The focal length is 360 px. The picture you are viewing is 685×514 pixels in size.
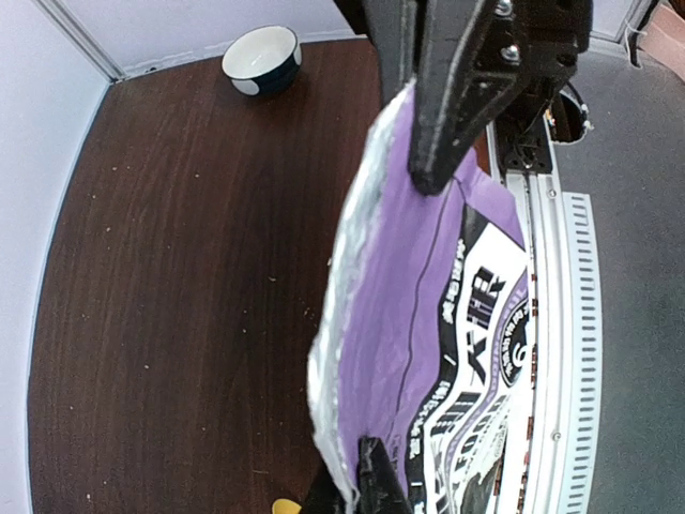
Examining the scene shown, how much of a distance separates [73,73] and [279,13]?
1.428 feet

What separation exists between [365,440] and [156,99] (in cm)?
65.6

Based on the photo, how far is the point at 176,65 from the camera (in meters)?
0.54

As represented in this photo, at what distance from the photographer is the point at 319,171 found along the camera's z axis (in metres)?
0.43

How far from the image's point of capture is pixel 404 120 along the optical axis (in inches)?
3.35

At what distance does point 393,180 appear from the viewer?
85 mm

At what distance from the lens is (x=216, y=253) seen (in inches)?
16.66

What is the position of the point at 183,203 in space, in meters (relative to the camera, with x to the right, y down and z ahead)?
(-0.231, -0.087, 0.452)

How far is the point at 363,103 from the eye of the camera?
451 mm

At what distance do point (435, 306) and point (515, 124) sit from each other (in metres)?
0.38

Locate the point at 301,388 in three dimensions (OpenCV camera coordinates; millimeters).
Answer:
(-54, 128, 367)

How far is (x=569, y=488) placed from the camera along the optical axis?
29.2cm

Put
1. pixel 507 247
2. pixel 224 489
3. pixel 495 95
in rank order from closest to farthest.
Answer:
pixel 495 95 < pixel 507 247 < pixel 224 489

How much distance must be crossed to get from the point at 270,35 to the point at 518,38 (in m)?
0.47

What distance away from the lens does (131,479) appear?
1.189 ft

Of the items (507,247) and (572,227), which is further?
(572,227)

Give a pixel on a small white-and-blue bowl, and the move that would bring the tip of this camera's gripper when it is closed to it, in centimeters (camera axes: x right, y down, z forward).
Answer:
(262, 59), offset (-13.4, -36.1, 37.0)

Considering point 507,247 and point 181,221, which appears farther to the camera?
point 181,221
